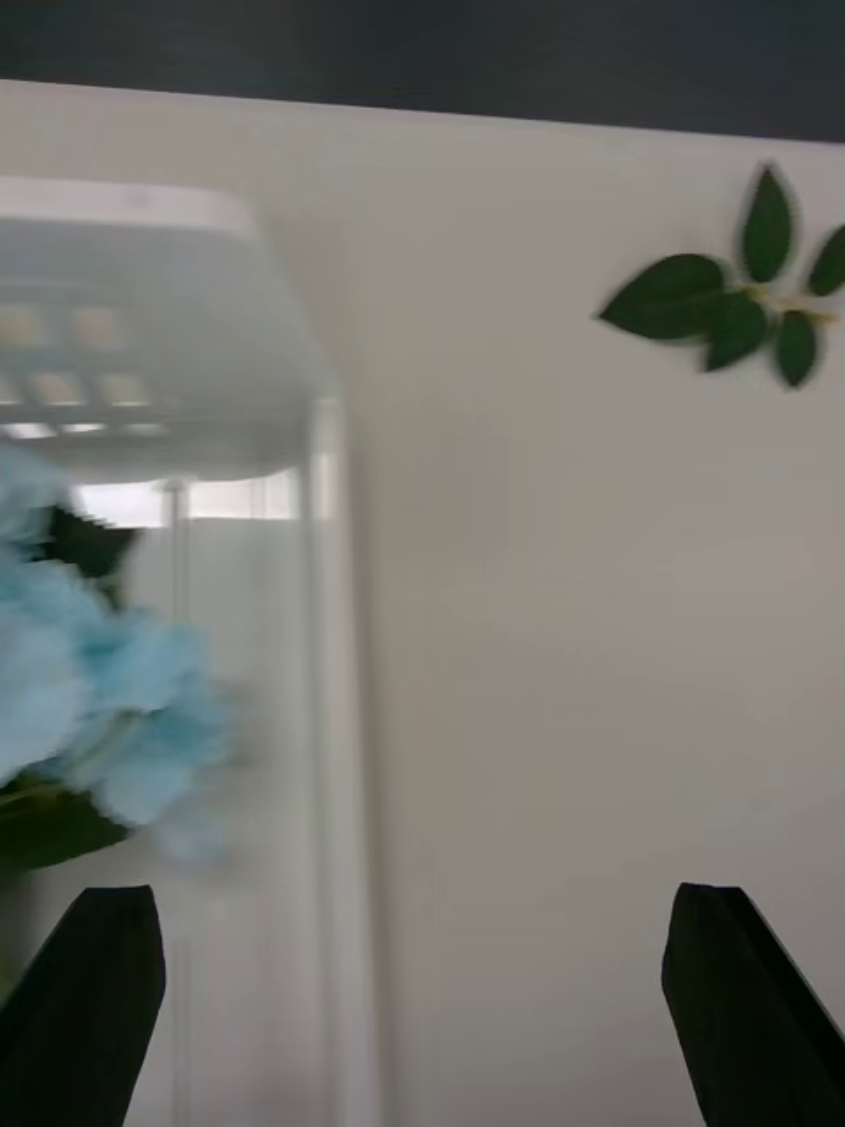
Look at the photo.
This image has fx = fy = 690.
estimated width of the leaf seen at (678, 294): 46 millimeters
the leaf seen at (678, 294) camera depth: 370 millimeters
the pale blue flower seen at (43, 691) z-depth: 193 millimeters
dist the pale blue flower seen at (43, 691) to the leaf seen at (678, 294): 353 millimeters
